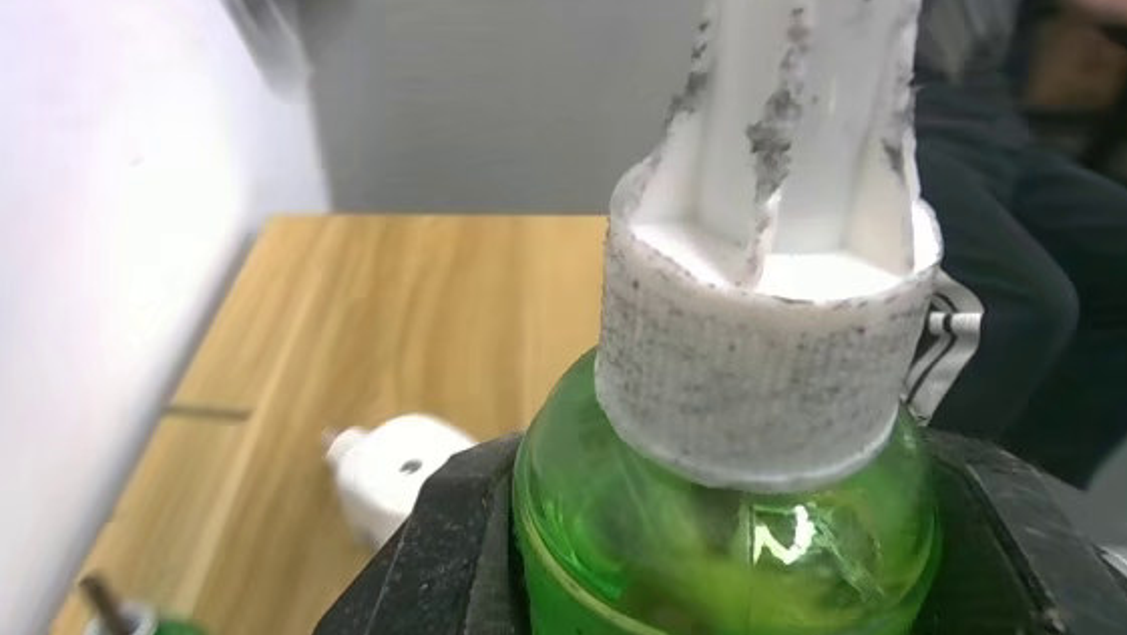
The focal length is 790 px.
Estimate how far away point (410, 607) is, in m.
0.062
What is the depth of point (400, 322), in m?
0.481
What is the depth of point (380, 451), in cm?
32.8
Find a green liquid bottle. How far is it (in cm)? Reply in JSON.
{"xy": [722, 577], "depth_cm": 6.5}
